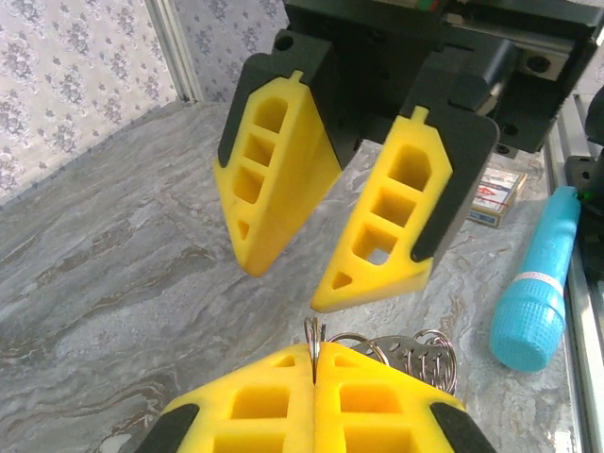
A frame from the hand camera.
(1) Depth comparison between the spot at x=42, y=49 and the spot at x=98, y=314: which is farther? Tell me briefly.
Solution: It's the spot at x=42, y=49.
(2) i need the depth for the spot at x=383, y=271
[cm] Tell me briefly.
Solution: 10.2 cm from the camera.
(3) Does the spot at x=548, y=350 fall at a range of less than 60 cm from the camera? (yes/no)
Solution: Yes.
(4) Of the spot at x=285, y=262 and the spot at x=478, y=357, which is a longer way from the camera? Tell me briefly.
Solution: It would be the spot at x=285, y=262.
